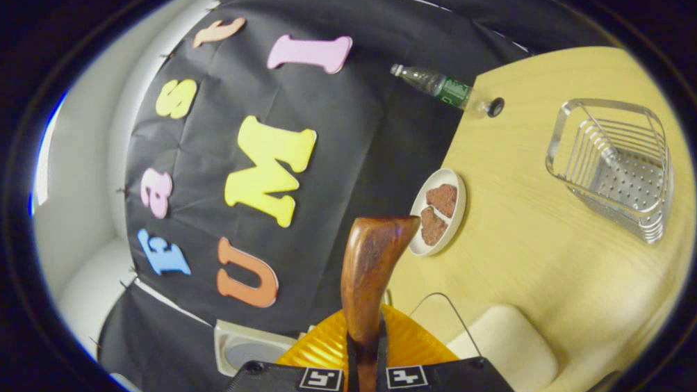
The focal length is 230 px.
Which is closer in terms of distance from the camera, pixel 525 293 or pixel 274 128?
pixel 525 293

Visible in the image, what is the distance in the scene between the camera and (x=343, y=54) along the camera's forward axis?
56.3 centimetres

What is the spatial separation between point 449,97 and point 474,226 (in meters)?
0.282

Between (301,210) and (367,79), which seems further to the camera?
(301,210)

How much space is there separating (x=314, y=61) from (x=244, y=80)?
26.0cm

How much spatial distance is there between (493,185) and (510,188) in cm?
4.7

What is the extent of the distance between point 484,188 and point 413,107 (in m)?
0.385

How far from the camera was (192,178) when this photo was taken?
0.730 metres

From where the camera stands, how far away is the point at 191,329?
0.723 m

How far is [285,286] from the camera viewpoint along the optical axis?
0.768m

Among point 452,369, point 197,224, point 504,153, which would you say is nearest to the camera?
point 452,369

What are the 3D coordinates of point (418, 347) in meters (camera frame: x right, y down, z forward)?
(0.032, 0.081, 0.078)

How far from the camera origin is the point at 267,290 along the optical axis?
76.5cm

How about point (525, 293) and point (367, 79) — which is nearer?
point (525, 293)

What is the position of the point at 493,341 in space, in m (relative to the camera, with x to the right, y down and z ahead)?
(0.161, 0.181, 0.158)

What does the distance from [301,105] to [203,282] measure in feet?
2.938

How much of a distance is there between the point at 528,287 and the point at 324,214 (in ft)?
2.015

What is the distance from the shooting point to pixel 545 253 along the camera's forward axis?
158mm

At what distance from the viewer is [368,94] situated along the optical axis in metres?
0.597

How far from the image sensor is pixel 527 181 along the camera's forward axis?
0.226 m

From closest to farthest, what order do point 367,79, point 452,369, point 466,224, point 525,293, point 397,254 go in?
point 452,369 → point 397,254 → point 525,293 → point 466,224 → point 367,79

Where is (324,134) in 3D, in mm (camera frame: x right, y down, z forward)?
(-72, -211, 649)

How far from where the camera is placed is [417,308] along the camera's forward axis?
0.373 m
